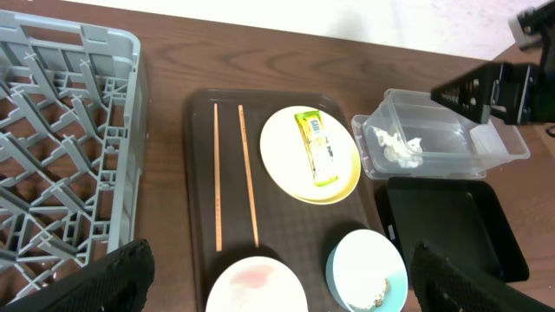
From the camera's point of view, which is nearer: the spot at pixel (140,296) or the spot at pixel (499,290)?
spot at pixel (499,290)

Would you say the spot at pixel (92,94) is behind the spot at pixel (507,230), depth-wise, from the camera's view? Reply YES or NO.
NO

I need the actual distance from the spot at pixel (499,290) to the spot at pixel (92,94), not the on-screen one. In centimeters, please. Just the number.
46.1

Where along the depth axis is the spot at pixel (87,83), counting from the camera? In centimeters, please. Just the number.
36.6

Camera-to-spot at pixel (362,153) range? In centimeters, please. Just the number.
53.4

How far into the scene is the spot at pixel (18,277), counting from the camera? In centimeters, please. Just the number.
29.8

